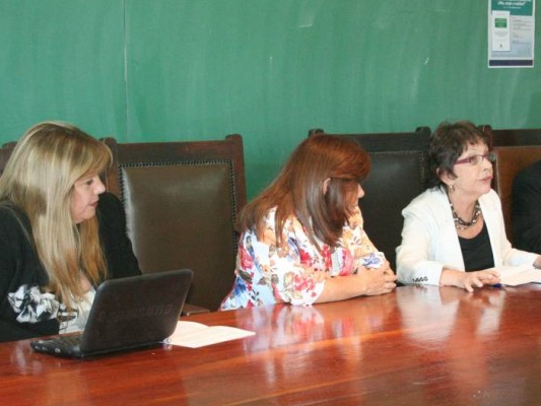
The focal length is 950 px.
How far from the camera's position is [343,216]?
2838mm

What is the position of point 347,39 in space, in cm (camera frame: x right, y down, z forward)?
(34, -73, 419)

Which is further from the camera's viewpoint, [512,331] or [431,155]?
[431,155]

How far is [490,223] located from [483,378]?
165cm

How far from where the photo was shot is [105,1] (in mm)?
3491

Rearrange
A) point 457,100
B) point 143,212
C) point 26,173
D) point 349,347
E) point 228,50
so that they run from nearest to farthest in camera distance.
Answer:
point 349,347 < point 26,173 < point 143,212 < point 228,50 < point 457,100

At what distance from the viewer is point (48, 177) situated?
2531 mm

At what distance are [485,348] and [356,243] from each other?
39.1 inches

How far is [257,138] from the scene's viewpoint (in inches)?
156

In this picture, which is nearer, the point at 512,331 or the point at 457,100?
the point at 512,331

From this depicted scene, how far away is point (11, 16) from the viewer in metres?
3.31

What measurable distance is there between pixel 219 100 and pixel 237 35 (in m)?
0.28

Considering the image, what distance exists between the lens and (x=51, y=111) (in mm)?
3431

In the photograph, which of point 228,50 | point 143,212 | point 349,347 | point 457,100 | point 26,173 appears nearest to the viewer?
point 349,347

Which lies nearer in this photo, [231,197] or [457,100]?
[231,197]

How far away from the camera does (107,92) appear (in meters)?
3.55

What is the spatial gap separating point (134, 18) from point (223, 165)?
0.67 meters

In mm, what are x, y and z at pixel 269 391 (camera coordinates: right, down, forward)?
(-2, 339, 1705)

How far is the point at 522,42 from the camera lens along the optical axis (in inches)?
189

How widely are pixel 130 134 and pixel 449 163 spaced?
1.21 m

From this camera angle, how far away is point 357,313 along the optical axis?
7.91ft

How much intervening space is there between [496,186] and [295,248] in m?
1.52

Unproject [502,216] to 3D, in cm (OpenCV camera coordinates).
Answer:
(90, 5, 364)
